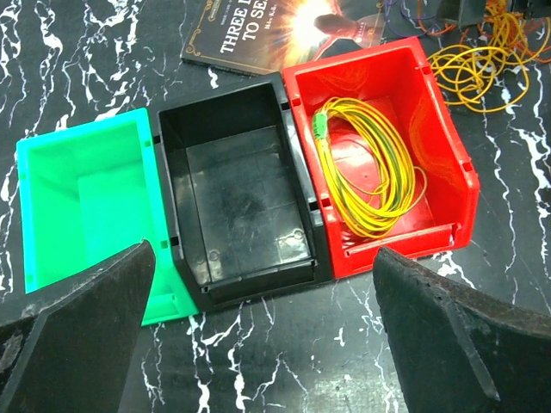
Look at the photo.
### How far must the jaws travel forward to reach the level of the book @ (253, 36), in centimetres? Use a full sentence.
Along the gripper's pointing direction, the book @ (253, 36) lies ahead of the fingertips by 32.8 centimetres.

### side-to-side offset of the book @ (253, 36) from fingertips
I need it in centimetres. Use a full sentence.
To line the gripper up with the book @ (253, 36), it needs to move 1.2 centimetres to the left.

